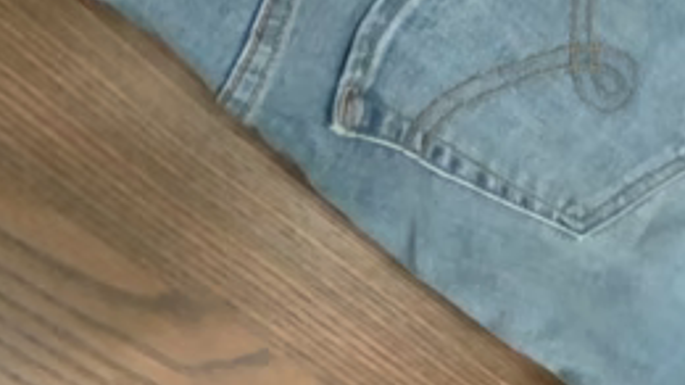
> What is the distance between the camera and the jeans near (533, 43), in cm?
Its depth is about 31.7cm.
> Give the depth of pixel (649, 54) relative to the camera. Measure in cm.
That's 32.7cm.
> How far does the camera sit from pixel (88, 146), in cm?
Looks like 29.8cm.
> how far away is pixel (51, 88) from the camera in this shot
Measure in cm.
About 29.5cm from the camera.
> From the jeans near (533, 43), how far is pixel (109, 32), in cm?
About 14.6cm, straight-line.
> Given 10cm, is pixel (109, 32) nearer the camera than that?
No.
